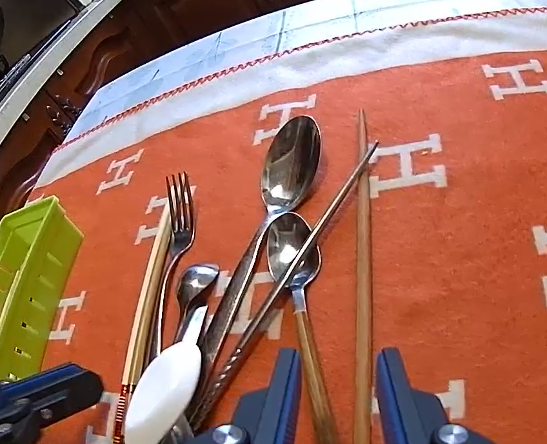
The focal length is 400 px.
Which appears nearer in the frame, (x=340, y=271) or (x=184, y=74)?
(x=340, y=271)

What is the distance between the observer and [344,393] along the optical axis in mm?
160

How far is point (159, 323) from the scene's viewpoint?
22.6 centimetres

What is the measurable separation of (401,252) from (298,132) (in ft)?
0.327

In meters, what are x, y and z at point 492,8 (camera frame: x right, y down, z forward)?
(0.200, -0.215, 0.299)

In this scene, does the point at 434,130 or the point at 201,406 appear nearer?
the point at 201,406

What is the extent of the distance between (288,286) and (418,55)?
21.4cm

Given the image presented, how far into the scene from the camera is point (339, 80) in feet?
0.980

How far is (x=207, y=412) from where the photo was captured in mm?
179

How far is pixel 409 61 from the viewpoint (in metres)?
0.281

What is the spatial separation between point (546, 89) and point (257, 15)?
818 millimetres

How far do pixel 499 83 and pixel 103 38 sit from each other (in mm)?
835

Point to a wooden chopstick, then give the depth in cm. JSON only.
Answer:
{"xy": [362, 303], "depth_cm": 17.8}

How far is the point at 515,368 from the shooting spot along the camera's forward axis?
0.133 meters

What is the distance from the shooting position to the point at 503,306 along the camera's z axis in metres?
0.150

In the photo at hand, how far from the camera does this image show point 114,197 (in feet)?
1.109

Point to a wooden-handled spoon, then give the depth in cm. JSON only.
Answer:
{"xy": [301, 290], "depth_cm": 19.4}

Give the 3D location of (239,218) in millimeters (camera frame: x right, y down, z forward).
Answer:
(-22, -2, 251)

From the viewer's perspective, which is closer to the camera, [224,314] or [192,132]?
[224,314]
